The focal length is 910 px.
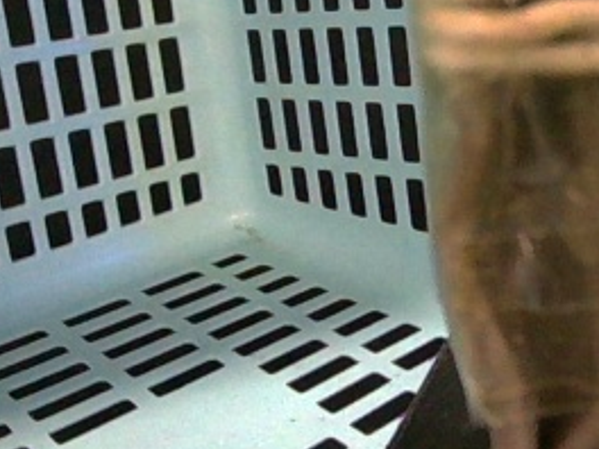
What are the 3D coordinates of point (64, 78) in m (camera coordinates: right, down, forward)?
(-0.082, -0.053, 0.335)

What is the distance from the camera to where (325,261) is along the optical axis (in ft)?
1.110

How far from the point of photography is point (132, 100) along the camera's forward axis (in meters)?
0.347

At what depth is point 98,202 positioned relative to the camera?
0.357 meters

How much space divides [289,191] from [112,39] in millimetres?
86

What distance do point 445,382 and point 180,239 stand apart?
0.959 feet

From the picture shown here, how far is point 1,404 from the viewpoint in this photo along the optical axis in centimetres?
29.8

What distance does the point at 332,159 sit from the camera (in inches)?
13.00

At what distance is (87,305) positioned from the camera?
0.349m

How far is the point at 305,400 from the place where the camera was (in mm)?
279

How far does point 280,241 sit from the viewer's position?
357mm

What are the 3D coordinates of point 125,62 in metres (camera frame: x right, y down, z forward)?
(-0.063, -0.060, 0.343)

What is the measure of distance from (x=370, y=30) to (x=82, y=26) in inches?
4.20

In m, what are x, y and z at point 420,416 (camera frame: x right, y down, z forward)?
(0.010, 0.016, 0.079)

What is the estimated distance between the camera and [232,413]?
0.918 feet
